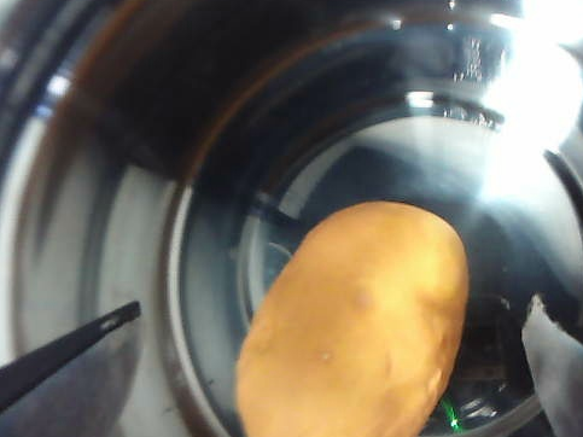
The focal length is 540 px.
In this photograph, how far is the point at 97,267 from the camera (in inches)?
7.17

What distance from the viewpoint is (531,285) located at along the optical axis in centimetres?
19.6

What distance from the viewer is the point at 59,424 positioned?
0.100m

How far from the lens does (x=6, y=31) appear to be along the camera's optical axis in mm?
157

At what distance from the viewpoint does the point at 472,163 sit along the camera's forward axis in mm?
212

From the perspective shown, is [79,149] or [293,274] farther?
[79,149]

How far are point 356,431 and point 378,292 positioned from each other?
0.034 m

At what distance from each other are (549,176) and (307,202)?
9.6 cm

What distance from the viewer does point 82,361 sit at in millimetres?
105

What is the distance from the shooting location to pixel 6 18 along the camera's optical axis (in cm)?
15.7

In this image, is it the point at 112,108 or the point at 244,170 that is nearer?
the point at 112,108

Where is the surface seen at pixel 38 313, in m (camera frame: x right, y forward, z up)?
(-0.069, 0.157, -0.026)

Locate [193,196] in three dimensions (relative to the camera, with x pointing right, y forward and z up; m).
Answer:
(-0.037, 0.210, 0.008)

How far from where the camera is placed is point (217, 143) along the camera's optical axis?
0.208m

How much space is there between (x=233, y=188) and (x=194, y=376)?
0.072 metres

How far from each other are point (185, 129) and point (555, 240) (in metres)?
0.142

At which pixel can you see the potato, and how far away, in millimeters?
(357, 334), 137 millimeters

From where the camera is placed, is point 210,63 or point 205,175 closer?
point 210,63
